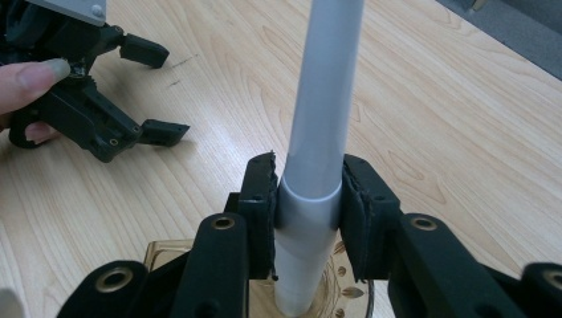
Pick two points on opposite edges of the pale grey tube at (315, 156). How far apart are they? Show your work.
Physical span ≈ 1.6 cm
Edge pixels: (287, 153), (343, 160)
Span in the image = sqrt((343 - 287)^2 + (160 - 153)^2) = 56 px
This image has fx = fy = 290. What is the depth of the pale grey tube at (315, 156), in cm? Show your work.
Depth = focal length * physical span / span in the image = 290 * 1.6 / 56 = 8.3 cm
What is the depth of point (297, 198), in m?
0.088
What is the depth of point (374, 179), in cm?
8.6
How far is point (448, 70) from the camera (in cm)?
29.0
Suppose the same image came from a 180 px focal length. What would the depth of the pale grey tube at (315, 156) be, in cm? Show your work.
Depth = focal length * physical span / span in the image = 180 * 1.6 / 56 = 5.1 cm
